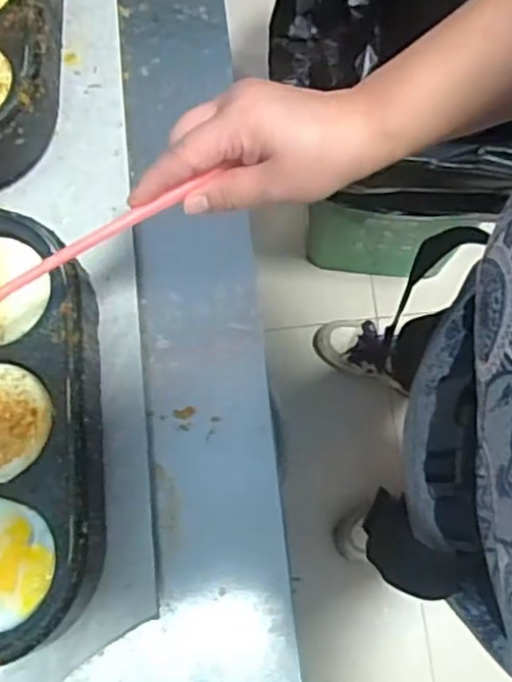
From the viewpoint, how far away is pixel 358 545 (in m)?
1.214

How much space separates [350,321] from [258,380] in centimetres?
79.8

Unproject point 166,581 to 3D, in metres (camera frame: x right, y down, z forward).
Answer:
(-0.063, 0.172, 0.507)

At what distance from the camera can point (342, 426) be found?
127.4 cm

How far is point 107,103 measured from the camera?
598 mm

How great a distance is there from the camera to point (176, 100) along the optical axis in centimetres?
61.1

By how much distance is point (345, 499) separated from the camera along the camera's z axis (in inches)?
48.23

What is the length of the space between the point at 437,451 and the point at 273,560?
21.6 centimetres

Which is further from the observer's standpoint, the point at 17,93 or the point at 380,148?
the point at 17,93

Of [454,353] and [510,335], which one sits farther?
[454,353]

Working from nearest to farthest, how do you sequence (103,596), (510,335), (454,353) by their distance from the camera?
(510,335) < (454,353) < (103,596)

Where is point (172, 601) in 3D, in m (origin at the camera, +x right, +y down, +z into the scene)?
(-0.058, 0.186, 0.503)

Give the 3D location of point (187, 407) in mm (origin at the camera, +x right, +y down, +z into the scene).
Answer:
(-51, 51, 542)

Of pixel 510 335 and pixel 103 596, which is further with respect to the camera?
pixel 103 596

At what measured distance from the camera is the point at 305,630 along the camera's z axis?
121.3 cm

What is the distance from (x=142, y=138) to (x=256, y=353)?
207mm

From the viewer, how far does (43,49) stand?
540 mm

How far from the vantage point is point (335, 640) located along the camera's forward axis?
4.016 feet

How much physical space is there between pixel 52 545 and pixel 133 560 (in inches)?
3.04

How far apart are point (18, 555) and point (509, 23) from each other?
0.406 meters

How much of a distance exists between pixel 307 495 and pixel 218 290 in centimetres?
73.7

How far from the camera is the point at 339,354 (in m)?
1.293

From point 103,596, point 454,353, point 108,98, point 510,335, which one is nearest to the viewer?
point 510,335
